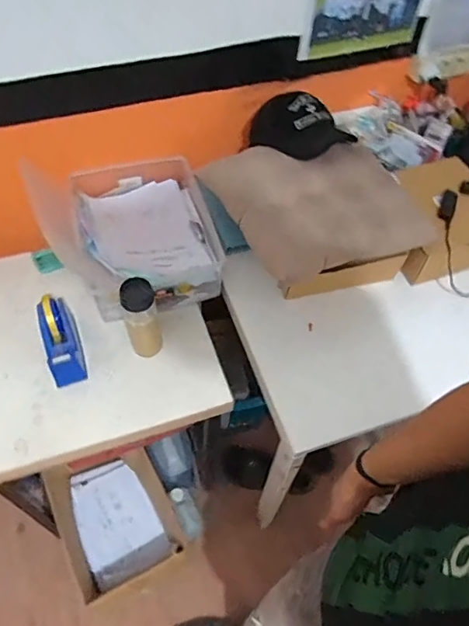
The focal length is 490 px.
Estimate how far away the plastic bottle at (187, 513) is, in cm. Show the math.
Opposite edges: (176, 487), (197, 537)
Real size ≈ 15.2 cm
Size in the image = √((197 - 176)² + (537 - 487)²) = 54 px
Distance = focal length · real size / size in the image = 490 · 15.2 / 54 = 137.9 cm
